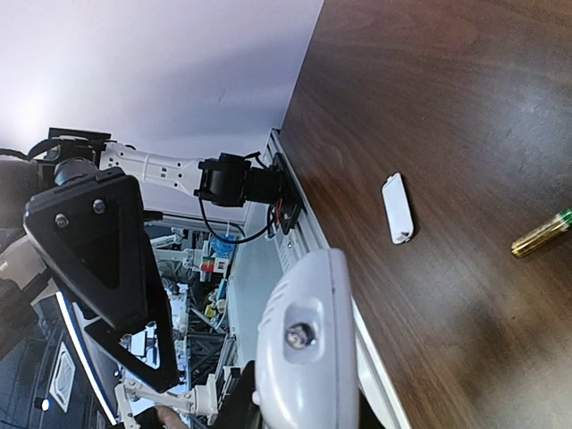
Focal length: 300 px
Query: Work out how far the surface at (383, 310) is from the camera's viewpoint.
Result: approx. 25.3 cm
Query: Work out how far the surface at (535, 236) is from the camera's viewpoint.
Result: approx. 12.5 cm
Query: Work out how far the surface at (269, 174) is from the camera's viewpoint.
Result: approx. 52.9 cm
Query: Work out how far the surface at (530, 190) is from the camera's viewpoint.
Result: approx. 13.8 cm
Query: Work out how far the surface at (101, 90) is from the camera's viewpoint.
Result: approx. 55.9 cm
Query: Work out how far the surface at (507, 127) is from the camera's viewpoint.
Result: approx. 15.5 cm
